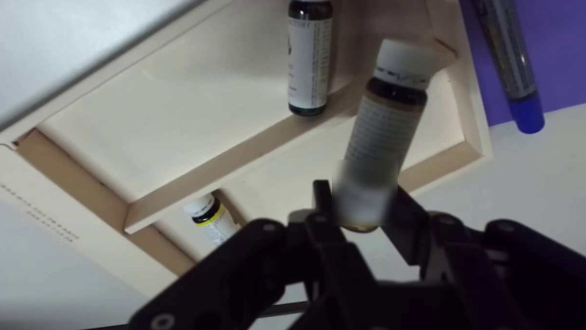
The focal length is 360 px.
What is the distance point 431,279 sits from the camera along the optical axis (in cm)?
10.8

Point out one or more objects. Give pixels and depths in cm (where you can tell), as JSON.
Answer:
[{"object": "small white-capped bottle", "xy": [389, 118], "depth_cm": 14.2}, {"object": "blue marker", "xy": [508, 50], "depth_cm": 20.6}, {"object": "yellow band", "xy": [214, 218]}]

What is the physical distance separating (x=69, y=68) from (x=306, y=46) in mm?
135

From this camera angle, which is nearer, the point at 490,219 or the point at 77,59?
the point at 77,59

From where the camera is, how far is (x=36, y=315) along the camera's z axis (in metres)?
0.327

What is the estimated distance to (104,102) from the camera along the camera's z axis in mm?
216

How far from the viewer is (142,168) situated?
0.797ft

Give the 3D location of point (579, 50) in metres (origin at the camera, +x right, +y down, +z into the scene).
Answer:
(0.197, -0.079, 0.244)

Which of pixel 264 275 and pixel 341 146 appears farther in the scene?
pixel 341 146

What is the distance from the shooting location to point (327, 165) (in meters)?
0.266

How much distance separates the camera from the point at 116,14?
0.191 meters

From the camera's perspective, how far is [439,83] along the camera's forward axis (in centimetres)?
23.1

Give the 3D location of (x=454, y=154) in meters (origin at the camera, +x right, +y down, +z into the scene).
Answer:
(0.120, -0.008, 0.264)

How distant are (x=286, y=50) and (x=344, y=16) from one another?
0.038m

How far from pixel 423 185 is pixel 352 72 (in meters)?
0.106

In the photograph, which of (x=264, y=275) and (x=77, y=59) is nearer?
(x=264, y=275)

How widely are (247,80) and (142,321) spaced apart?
0.534 feet

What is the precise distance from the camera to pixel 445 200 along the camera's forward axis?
0.316 meters
